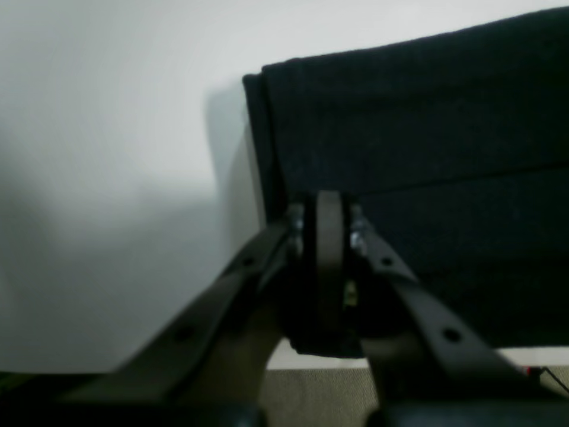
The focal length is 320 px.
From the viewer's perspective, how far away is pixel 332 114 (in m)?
0.16

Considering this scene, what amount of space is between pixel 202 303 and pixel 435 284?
0.12 meters

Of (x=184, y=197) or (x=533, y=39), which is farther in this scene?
(x=184, y=197)

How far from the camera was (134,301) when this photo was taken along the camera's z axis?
0.22 m

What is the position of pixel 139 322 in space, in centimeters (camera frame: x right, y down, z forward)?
(-9.5, 7.3, 22.4)

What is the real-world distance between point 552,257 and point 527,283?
0.02m

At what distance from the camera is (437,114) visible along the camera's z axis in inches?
5.86

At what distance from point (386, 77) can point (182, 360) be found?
14.6 centimetres

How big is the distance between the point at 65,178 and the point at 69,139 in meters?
0.03

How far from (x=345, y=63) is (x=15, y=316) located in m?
0.28

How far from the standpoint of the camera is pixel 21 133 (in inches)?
8.77

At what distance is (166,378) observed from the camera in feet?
0.17

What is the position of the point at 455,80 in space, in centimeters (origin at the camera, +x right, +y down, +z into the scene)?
(8.1, -6.3, 14.5)

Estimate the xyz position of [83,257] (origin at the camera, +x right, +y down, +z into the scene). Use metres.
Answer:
(-0.132, 0.029, 0.228)

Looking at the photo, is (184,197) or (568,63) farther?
(184,197)

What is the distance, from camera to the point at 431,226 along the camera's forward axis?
0.15 m

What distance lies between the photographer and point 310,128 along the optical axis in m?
0.16

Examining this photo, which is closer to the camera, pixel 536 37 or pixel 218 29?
pixel 536 37

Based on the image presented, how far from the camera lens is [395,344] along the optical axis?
71 mm

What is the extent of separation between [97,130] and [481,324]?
0.798 feet

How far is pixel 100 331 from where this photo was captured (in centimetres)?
23.2
